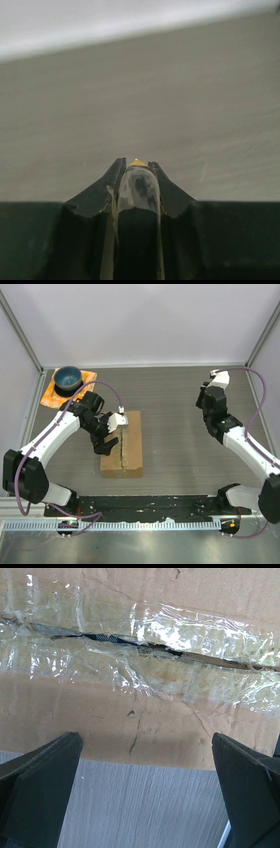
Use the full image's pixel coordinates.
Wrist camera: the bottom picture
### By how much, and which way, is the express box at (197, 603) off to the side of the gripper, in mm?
Laterally, the express box at (197, 603) lies away from the gripper tips by 31 mm to the right.

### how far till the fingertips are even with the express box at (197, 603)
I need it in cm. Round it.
Along the gripper's pointing direction, the express box at (197, 603) lies ahead of the fingertips by 5 cm.

